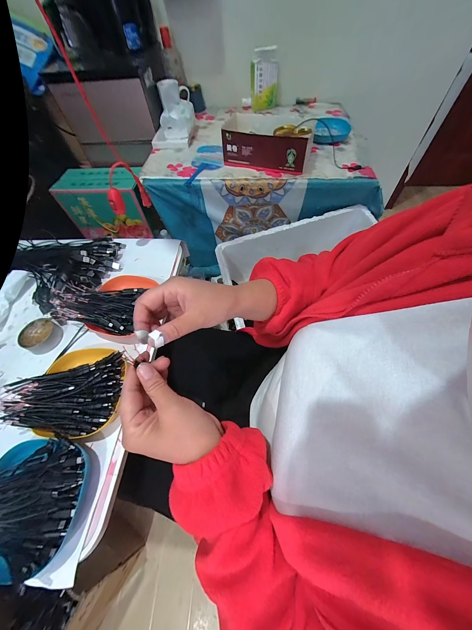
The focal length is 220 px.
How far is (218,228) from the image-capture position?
84.9cm

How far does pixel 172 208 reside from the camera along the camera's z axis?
29.91 inches

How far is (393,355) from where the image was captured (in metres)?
0.20

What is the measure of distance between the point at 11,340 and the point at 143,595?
2.436 feet

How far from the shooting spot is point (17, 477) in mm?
300

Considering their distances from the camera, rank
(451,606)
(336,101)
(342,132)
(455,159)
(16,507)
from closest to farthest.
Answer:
(451,606)
(16,507)
(342,132)
(336,101)
(455,159)

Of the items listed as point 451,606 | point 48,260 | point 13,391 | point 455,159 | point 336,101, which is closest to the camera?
point 451,606

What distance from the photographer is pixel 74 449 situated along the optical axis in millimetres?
311

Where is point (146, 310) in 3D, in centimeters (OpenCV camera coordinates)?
(-9.8, -0.5, 24.5)

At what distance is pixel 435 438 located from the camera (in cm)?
15.0

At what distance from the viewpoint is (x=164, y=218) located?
2.617ft

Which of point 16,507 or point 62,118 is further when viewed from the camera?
point 62,118

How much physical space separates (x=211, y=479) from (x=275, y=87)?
46.30 inches

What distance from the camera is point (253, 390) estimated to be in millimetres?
462

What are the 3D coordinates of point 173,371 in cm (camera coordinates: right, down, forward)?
(-12.3, 11.1, 43.9)

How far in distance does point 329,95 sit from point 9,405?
1368 millimetres

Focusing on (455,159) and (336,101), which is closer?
(336,101)

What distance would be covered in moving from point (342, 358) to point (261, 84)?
1.09 metres

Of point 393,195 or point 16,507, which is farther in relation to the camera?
point 393,195

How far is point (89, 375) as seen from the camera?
0.36 m

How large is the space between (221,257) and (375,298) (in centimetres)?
55.0

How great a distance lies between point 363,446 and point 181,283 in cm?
22.7

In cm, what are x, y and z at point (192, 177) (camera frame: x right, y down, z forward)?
(-13.3, -41.5, 67.6)
